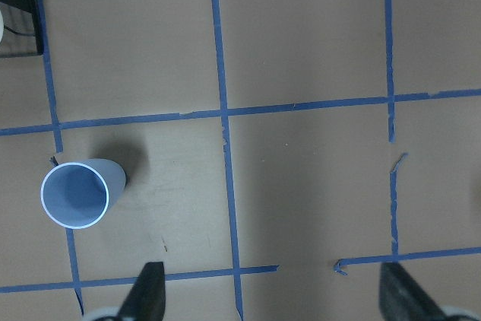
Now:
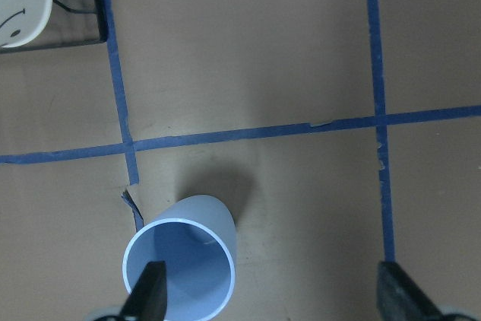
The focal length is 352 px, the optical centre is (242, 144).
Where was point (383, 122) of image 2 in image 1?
[225, 113]
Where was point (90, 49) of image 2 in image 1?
[30, 59]
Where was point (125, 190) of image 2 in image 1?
[53, 156]
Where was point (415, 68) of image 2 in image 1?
[244, 80]
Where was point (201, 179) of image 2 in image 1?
[106, 149]
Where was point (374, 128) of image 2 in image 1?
[220, 117]
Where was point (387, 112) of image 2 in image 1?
[228, 107]
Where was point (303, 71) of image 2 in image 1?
[174, 79]
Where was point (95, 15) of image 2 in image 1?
[34, 37]
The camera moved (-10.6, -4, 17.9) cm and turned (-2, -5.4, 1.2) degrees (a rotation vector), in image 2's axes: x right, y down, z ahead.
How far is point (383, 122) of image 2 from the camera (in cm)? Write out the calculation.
Match in image 1: (225, 113)
Lens distortion: small
With the camera's turn undone = (225, 113) rotated by (2, 5.4, -1.2) degrees = (257, 101)
Disparity in x = 257 - 383 = -126 px
Pixels from centre = 257 - 242 = 15 px
Depth = (focal length · move right - pixels from centre · move ahead) / disparity = (352 · (-10.6) - 15 · 17.9) / (-126) = (-3731.2 - 268.5) / (-126) = -3999.7 / (-126) = 31.7 cm
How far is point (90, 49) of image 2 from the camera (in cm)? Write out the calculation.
Match in image 1: (30, 59)
Lens distortion: small
With the camera's turn undone = (30, 59) rotated by (2, 5.4, -1.2) degrees = (70, 54)
Disparity in x = 70 - 90 = -20 px
Pixels from centre = 70 - 242 = -172 px
Depth = (focal length · move right - pixels from centre · move ahead) / disparity = (352 · (-10.6) - (-172) · 17.9) / (-20) = (-3731.2 - (-3078.8)) / (-20) = -652.4 / (-20) = 32.6 cm
